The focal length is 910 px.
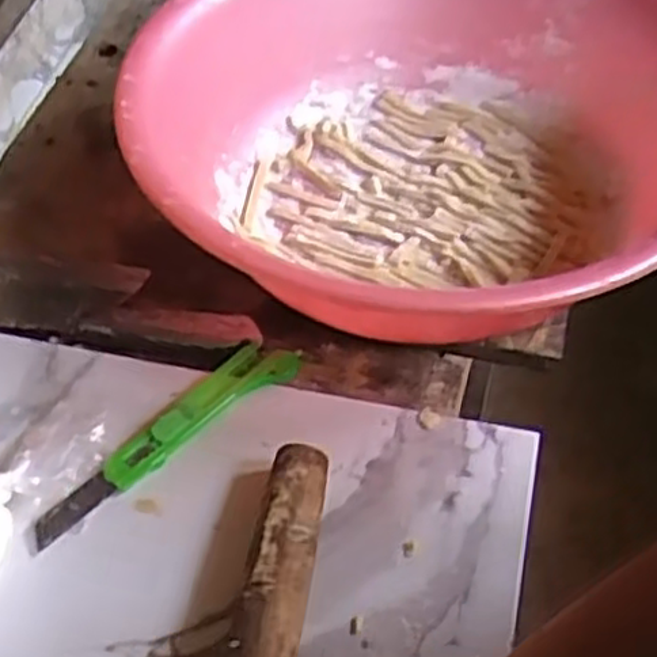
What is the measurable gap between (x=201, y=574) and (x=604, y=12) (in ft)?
1.74

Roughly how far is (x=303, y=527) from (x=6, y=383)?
0.24 metres

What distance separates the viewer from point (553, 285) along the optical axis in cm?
49.8

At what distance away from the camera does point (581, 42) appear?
2.459ft

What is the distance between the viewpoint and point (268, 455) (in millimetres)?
553

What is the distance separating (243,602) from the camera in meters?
0.46

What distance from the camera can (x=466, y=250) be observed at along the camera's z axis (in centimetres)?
66.6

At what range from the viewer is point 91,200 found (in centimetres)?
72.8

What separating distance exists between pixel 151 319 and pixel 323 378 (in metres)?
0.12

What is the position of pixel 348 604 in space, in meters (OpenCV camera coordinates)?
(0.011, 0.149, 0.484)

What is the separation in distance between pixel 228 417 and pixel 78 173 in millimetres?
334

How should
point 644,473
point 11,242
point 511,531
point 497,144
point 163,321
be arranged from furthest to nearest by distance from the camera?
point 644,473 > point 497,144 > point 11,242 > point 163,321 > point 511,531

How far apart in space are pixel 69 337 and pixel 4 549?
172mm

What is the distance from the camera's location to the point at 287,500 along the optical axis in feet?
1.61

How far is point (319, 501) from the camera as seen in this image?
0.50 meters

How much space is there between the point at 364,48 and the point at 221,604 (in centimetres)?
50.3

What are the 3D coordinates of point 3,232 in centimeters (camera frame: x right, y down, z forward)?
(-24.7, -7.2, 69.4)

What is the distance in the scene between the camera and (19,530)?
0.52m

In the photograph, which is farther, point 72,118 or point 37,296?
point 72,118

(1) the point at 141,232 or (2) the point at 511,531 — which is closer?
(2) the point at 511,531

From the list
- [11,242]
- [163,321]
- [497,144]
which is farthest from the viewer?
[497,144]

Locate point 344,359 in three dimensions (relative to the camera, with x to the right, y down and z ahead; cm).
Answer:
(1.0, 2.1, 61.6)
